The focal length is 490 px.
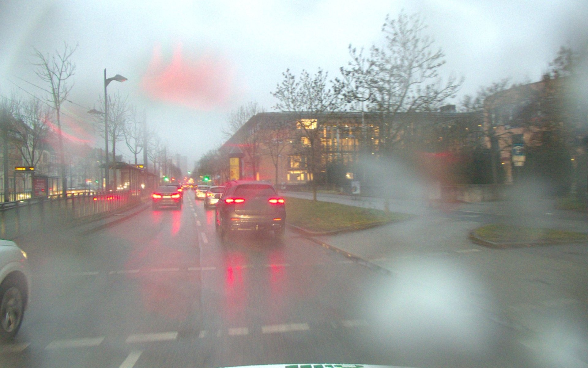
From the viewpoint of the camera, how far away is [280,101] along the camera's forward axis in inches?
1260

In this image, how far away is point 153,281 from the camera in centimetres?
811

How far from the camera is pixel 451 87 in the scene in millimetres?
18757

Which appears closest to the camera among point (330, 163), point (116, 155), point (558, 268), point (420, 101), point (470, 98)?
point (558, 268)

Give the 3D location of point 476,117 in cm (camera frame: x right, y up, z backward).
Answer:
(1201, 405, -3331)

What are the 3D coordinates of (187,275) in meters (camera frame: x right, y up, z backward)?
(-1.95, -1.58, -8.65)

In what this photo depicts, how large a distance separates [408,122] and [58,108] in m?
13.0

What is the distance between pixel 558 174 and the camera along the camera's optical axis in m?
26.7

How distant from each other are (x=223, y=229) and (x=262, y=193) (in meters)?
1.42

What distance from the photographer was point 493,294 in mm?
6855

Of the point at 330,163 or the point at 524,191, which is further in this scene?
the point at 330,163

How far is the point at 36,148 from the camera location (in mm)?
50658

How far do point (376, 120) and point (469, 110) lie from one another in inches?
474

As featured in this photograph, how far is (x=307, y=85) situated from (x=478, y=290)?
25949 mm

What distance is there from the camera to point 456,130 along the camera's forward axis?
3217 cm

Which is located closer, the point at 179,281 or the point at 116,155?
the point at 179,281

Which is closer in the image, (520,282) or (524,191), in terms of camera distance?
(520,282)

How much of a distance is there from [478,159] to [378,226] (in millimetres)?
19209

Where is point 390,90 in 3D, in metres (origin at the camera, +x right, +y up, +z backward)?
(3.80, 3.54, -20.39)

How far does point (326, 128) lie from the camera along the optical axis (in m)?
32.2

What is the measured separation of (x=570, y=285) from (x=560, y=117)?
56.8ft

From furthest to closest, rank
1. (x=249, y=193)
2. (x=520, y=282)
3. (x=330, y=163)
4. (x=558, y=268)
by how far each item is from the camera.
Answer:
(x=330, y=163), (x=249, y=193), (x=558, y=268), (x=520, y=282)

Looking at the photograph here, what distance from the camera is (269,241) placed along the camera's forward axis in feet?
44.0
